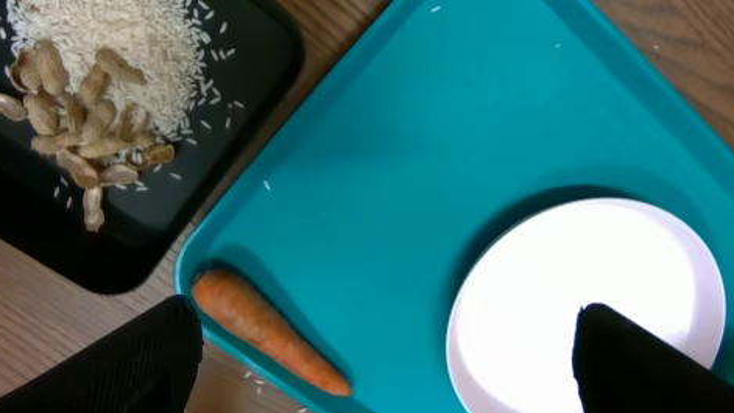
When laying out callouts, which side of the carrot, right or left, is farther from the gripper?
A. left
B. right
A
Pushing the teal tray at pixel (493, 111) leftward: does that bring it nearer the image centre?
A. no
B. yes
B
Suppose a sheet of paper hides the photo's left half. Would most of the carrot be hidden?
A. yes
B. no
A
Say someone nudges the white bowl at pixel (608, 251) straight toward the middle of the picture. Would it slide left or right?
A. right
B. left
B
